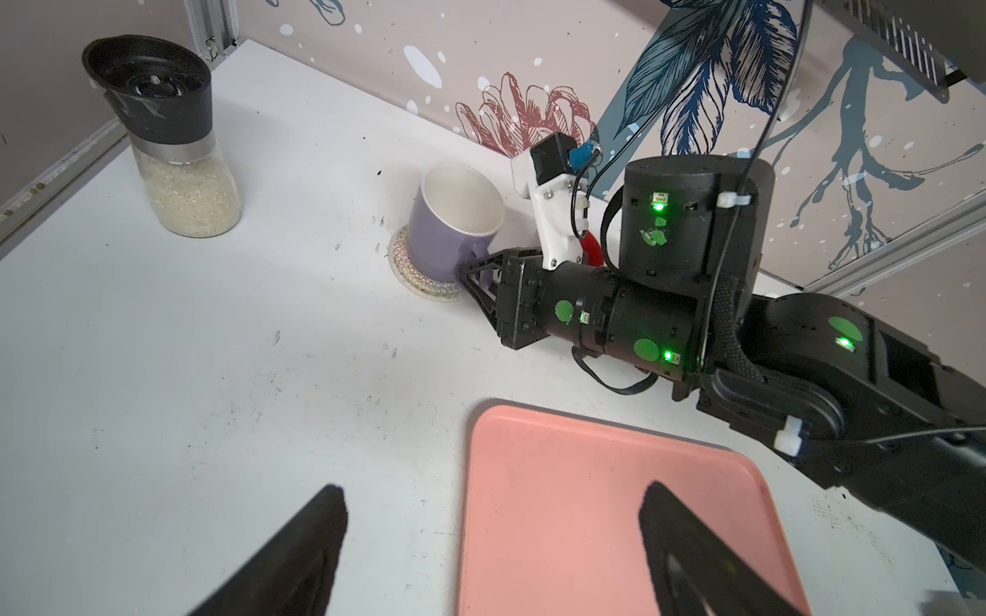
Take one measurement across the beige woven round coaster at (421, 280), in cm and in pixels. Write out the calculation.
Real span ~ 8.6 cm
Edge pixels: (391, 239), (442, 300)
Apparent span = sqrt((442 - 391)**2 + (300 - 239)**2) = 80 px
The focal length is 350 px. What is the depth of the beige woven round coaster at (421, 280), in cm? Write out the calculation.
Distance = focal length * real span / apparent span = 350 * 8.6 / 80 = 37.6 cm
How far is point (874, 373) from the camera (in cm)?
15.0
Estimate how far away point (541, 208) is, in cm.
26.5
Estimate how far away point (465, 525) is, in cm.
27.5
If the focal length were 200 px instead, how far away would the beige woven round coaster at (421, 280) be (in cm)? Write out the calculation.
Distance = focal length * real span / apparent span = 200 * 8.6 / 80 = 21.5 cm
